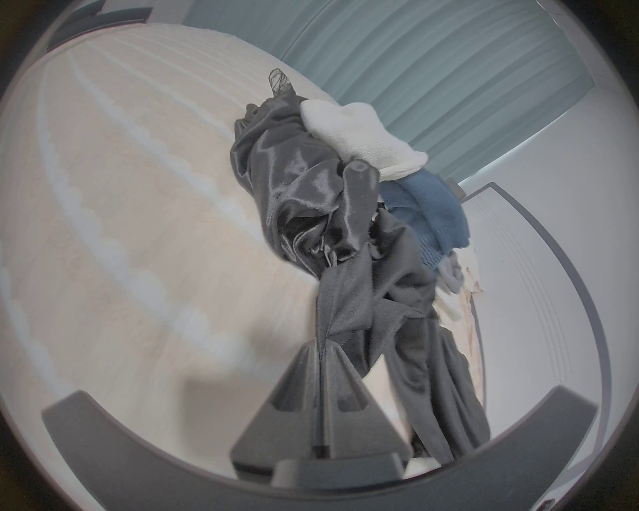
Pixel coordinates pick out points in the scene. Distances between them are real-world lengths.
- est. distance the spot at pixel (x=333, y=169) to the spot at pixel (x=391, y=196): 14.0 cm.
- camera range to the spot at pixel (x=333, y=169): 12.3 cm.
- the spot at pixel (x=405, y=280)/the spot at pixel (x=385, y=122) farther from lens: The spot at pixel (x=385, y=122).
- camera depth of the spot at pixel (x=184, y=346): 6.6 cm.
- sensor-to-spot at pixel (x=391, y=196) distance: 22.7 cm.
